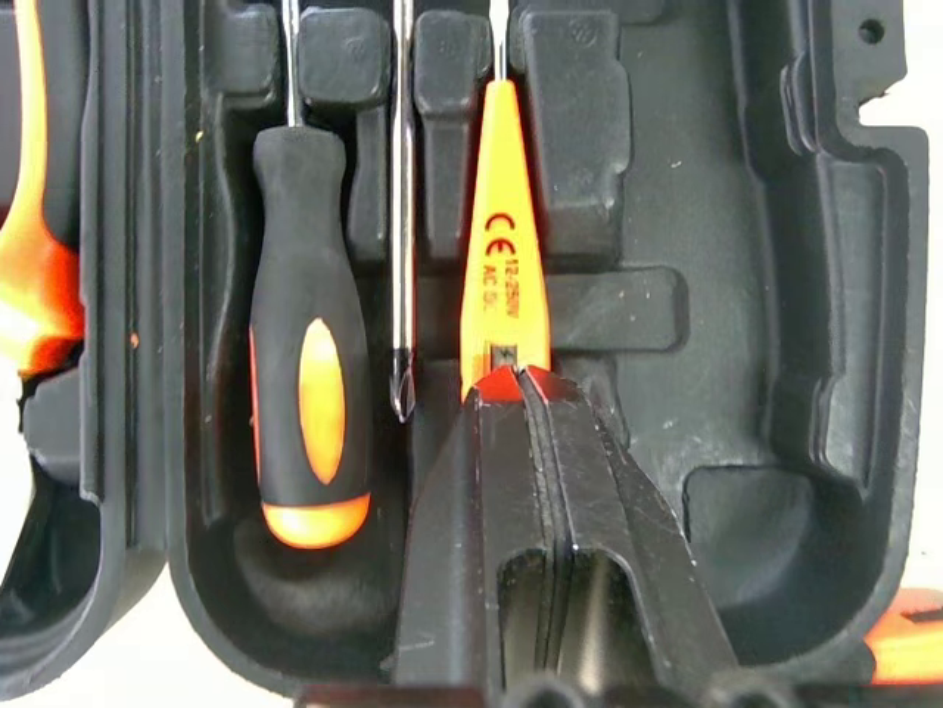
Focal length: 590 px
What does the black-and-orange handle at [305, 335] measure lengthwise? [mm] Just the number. 80
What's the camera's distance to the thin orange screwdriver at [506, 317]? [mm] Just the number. 112
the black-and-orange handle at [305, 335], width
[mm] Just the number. 21
